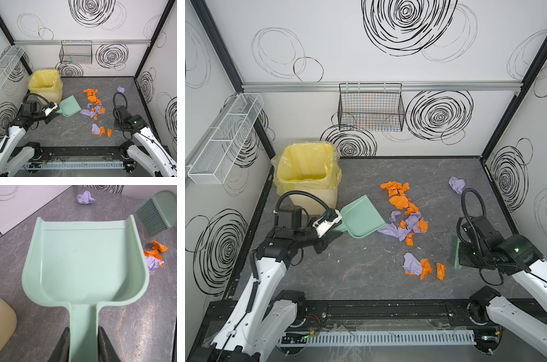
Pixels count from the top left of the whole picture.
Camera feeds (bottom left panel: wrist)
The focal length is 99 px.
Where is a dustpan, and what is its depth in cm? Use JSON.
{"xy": [82, 258], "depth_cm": 14.1}
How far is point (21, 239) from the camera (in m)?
0.438
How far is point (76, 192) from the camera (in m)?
0.642
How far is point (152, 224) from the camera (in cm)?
36.2
